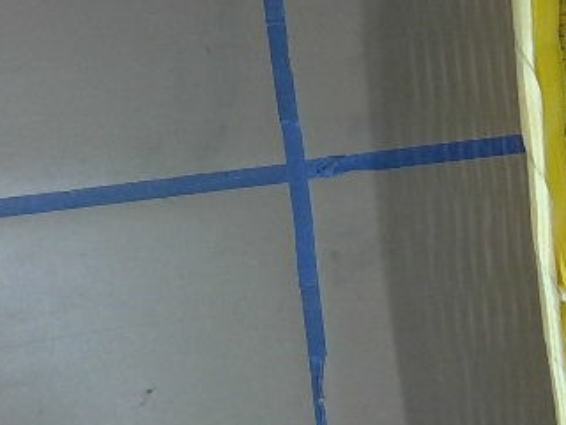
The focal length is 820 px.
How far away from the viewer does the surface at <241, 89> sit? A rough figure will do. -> The camera is 41 centimeters from the surface at <241, 89>.
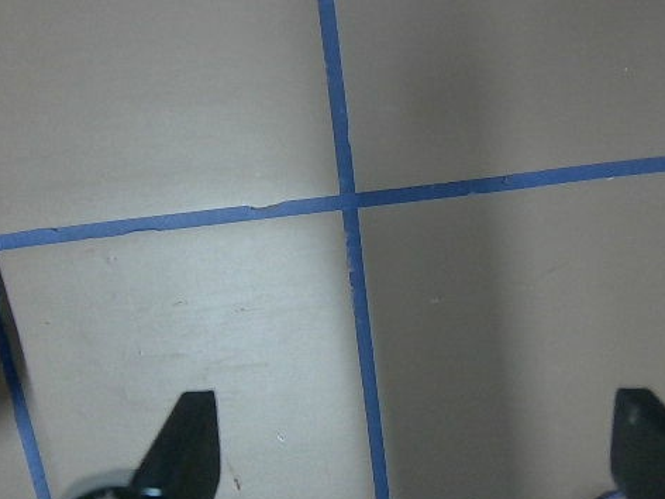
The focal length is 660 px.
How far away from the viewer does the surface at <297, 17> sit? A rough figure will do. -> The camera is 39 centimeters from the surface at <297, 17>.
